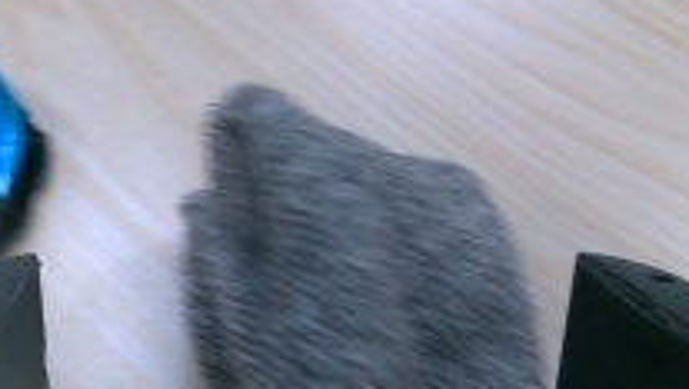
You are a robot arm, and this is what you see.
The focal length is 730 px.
Query: Range to the sock at (x=377, y=387)? Reply in plain English.
Result: Approximately 0.109 m.
Query: How far does the camera sit from pixel (x=647, y=124)? Reply in plain English.
Result: Around 0.235 m.
Query: Does pixel (x=354, y=277) appear deeper in the image than pixel (x=441, y=350)? (yes/no)
Result: No.
Query: What is the distance between the camera and pixel (x=104, y=274)? Reply in plain English.
Result: Maybe 0.176 m.
Query: checking depth order, pixel (x=604, y=204) or pixel (x=361, y=270) nearer the camera? Reply in plain English.
Result: Pixel (x=361, y=270) is nearer the lens.
Query: Give the depth of pixel (x=580, y=154) relative to the camera. Reply in plain English.
Result: It's about 0.224 m away.
